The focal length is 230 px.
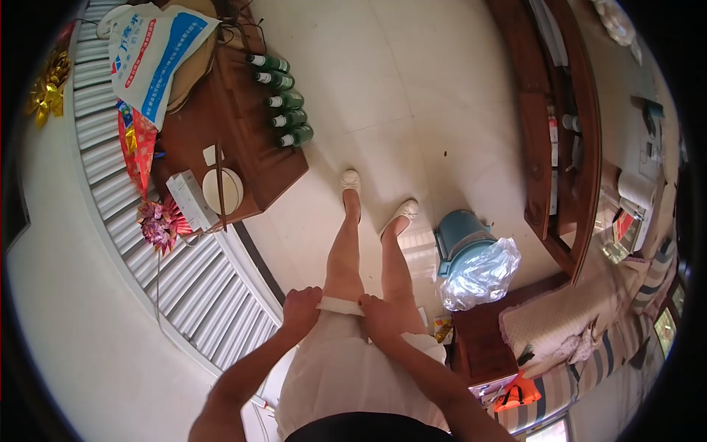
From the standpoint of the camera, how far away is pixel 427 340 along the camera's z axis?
1.609 ft

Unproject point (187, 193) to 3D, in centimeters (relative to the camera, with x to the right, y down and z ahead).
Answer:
(-47.8, -7.7, 54.1)

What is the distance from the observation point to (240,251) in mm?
1073

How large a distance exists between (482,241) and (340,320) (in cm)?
56.6

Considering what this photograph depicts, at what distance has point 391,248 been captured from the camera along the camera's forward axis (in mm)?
875

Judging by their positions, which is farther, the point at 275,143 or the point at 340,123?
the point at 340,123

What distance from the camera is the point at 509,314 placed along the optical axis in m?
0.976

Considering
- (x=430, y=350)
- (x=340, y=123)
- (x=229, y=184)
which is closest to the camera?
(x=430, y=350)

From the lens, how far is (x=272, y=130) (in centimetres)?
67.3

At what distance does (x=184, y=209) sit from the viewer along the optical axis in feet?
1.878

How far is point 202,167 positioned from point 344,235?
1.789ft

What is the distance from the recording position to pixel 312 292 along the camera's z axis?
0.473 meters

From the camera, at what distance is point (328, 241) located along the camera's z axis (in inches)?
44.03

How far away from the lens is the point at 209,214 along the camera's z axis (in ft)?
1.955

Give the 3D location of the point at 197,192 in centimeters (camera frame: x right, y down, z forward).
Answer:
(-45.0, -8.2, 56.2)

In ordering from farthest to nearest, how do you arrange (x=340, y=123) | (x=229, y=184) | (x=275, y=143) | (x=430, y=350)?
(x=340, y=123), (x=275, y=143), (x=229, y=184), (x=430, y=350)

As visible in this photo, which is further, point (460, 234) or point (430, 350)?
point (460, 234)

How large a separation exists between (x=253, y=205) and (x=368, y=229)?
1.955ft

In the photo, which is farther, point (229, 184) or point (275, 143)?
point (275, 143)

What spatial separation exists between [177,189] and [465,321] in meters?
1.502

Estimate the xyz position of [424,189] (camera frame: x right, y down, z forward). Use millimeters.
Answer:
(328, -134, 947)

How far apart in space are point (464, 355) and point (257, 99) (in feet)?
4.782

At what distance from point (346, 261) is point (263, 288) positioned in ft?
2.340
